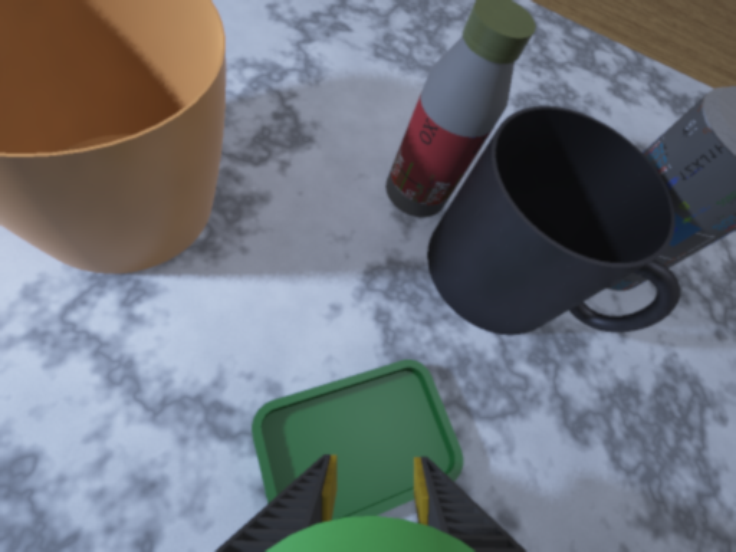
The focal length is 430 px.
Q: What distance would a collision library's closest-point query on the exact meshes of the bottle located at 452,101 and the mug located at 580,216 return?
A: 0.5 centimetres
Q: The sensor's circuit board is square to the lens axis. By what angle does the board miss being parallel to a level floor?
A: 30 deg
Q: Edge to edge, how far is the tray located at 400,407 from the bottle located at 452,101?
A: 10.4 centimetres
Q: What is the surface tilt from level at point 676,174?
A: 90 deg
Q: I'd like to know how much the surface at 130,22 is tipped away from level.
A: 83 deg
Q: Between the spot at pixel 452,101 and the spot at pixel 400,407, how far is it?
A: 15.9 centimetres
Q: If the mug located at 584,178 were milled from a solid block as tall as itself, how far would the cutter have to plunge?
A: 8.7 centimetres
